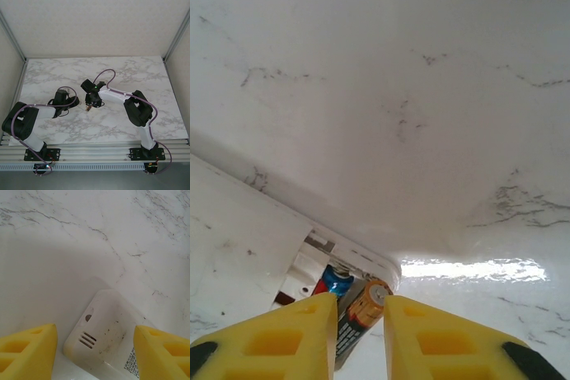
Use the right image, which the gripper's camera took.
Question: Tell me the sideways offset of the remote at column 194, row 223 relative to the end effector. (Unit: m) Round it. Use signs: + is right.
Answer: -0.06

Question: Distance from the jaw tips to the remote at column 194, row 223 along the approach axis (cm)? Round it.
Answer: 2

